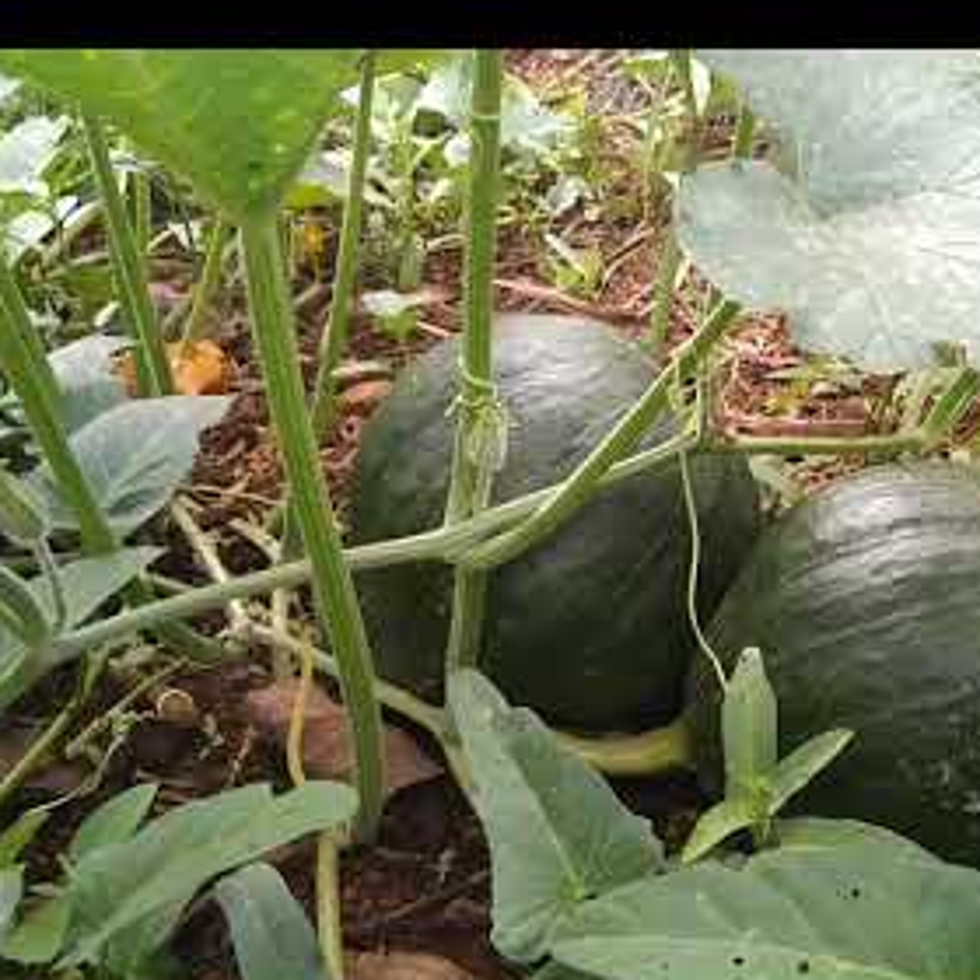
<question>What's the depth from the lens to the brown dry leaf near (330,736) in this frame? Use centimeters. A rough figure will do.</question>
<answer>139 centimeters</answer>
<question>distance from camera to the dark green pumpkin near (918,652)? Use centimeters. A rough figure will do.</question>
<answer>122 centimeters</answer>
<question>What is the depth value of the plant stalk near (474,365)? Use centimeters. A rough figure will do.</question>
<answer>123 centimeters</answer>
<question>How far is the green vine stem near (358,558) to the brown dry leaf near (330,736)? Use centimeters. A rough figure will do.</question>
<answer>20 centimeters</answer>
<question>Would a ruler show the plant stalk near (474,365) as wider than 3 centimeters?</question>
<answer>No</answer>
